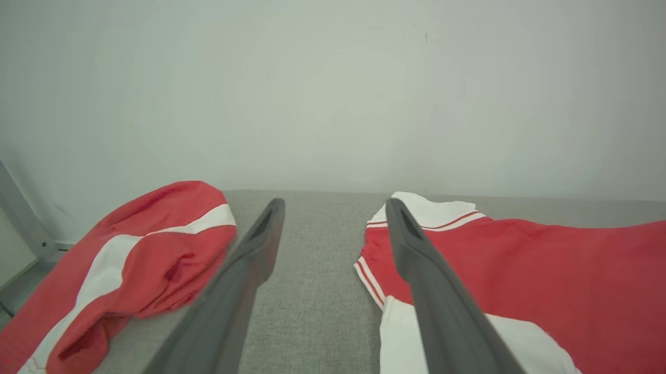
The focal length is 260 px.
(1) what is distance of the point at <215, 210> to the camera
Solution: 0.287 metres
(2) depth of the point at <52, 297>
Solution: 0.205 metres
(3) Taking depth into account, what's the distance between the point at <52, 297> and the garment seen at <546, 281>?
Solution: 0.439 metres
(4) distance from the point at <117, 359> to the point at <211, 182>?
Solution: 0.411 metres
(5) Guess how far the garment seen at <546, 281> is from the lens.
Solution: 0.227 metres
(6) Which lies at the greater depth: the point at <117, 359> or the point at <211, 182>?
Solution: The point at <211, 182>
